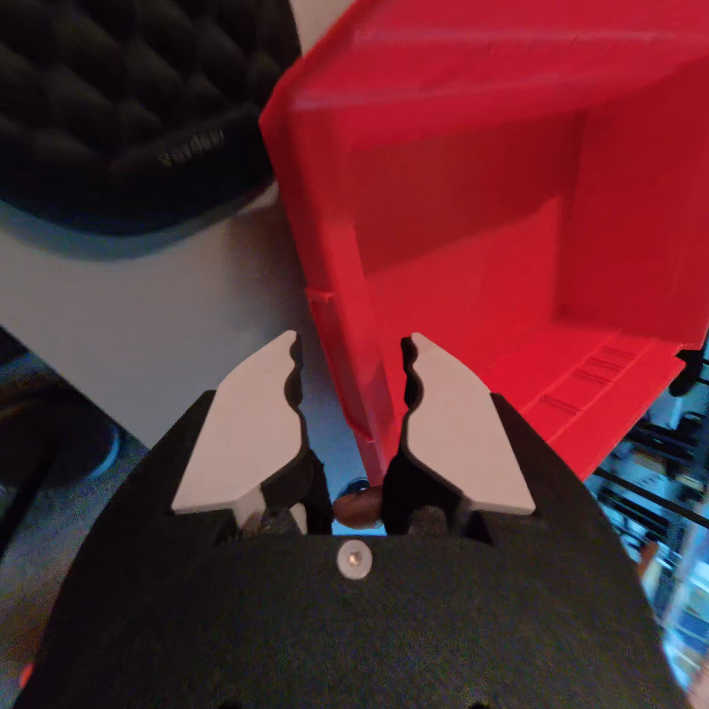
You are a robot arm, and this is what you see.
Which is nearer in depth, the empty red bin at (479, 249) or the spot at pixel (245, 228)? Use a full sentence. Weighing the empty red bin at (479, 249) against the spot at pixel (245, 228) for camera distance, the nearer is the spot at pixel (245, 228).
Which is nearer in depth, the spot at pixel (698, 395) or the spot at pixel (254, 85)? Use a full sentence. Weighing the spot at pixel (698, 395) against the spot at pixel (254, 85) for camera distance, the nearer is the spot at pixel (254, 85).
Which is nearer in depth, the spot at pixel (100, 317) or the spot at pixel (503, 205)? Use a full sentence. Weighing the spot at pixel (100, 317) against the spot at pixel (503, 205) for camera distance, the nearer is the spot at pixel (100, 317).
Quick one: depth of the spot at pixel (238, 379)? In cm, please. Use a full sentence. The spot at pixel (238, 379) sits 9.6 cm from the camera.
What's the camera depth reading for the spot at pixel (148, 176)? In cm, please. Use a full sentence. From where the picture was taken, the spot at pixel (148, 176) is about 10.2 cm away.
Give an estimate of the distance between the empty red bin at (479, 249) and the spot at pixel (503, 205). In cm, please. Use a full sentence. Going straight from the empty red bin at (479, 249) to the spot at pixel (503, 205) covers 3.7 cm.
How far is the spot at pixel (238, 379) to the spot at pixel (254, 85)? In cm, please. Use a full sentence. The straight-line distance between the spot at pixel (238, 379) and the spot at pixel (254, 85) is 10.8 cm.
